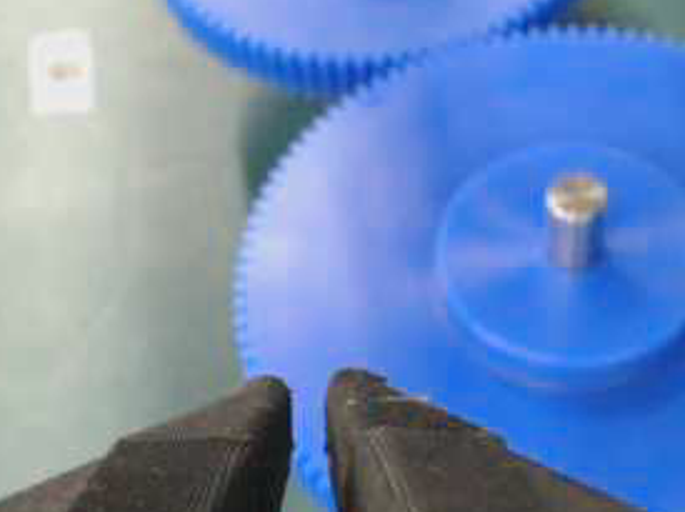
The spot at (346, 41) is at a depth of 396 millimeters.
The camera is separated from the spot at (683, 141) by 369 millimeters.
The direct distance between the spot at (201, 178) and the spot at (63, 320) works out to 56 millimeters.
